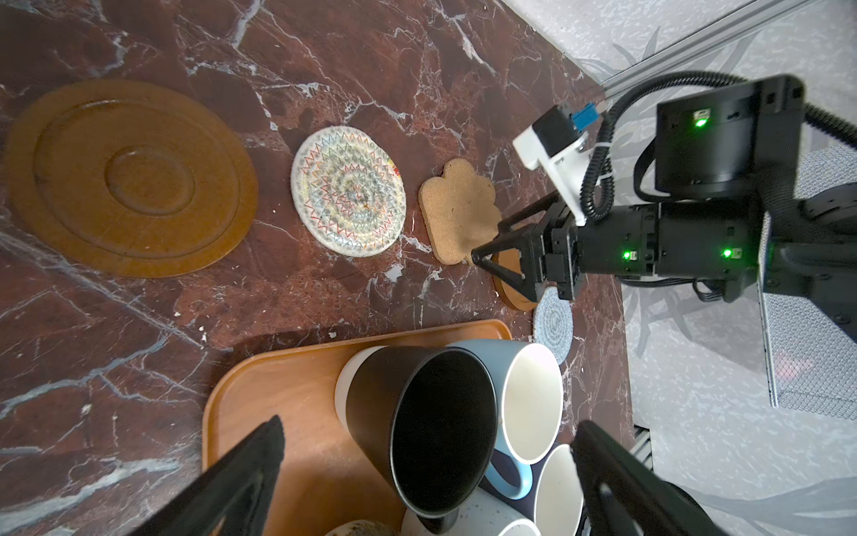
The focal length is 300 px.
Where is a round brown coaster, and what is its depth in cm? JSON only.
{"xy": [132, 177], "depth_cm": 17.6}
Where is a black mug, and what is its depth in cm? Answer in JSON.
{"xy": [424, 391], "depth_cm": 25.8}
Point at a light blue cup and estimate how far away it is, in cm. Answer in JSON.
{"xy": [528, 403], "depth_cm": 26.8}
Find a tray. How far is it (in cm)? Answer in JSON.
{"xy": [331, 490], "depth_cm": 23.5}
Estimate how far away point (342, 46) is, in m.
0.27
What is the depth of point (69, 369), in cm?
16.0
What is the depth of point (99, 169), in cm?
16.7
